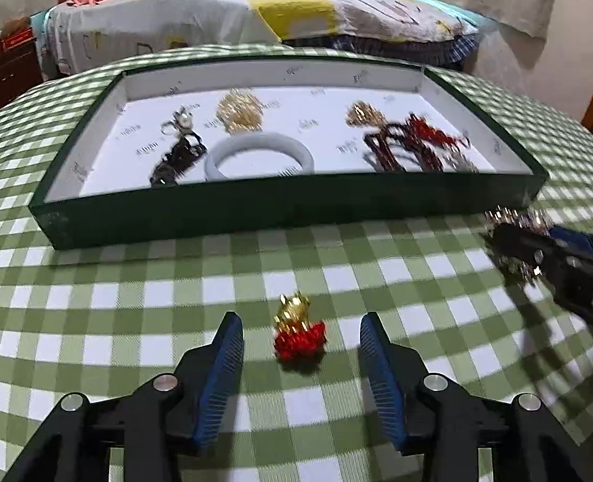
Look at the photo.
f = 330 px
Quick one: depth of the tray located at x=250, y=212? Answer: Approx. 16.0 cm.
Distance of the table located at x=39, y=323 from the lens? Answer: Approx. 12.0 cm.
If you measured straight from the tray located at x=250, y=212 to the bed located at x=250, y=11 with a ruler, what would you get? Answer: Approx. 47.6 cm.
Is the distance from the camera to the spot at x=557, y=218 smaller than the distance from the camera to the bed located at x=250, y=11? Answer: Yes.
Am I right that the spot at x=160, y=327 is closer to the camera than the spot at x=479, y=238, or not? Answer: Yes.
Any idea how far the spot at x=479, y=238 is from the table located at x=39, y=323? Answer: Approx. 25.4 cm.
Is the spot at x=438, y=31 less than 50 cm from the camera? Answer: No.
